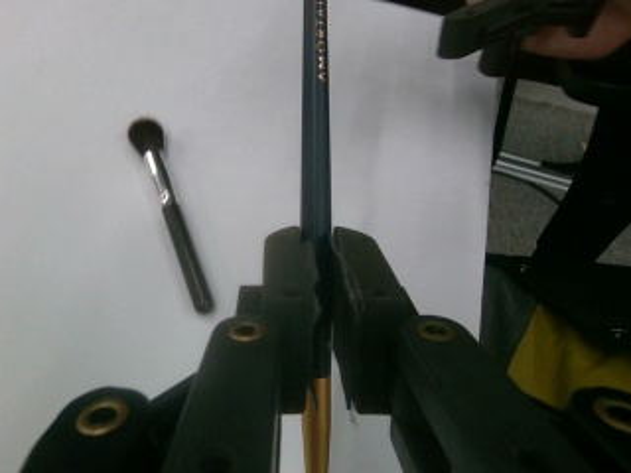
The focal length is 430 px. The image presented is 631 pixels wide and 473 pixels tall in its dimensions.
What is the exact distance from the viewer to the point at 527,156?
128.0cm

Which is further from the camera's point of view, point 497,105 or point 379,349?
point 497,105

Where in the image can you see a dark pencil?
(316, 148)

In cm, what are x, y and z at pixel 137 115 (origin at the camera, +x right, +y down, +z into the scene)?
(-13.4, -9.1, 31.0)

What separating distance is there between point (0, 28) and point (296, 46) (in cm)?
25.4

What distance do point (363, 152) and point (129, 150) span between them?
17.1cm

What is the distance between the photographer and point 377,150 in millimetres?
330

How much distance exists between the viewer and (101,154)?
0.284 meters

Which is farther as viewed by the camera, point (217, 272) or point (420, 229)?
point (420, 229)

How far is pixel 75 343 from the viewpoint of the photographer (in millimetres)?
216

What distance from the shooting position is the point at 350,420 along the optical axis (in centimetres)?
22.2

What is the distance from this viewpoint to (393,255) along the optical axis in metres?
0.282

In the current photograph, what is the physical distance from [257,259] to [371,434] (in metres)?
0.116

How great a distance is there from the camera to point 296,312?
0.224 feet

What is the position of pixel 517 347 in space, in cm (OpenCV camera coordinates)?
(15.0, 8.3, 33.2)

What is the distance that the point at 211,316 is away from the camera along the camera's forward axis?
23.8 cm

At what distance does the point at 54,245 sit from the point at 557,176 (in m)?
1.272

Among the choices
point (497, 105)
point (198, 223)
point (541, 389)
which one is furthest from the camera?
point (497, 105)
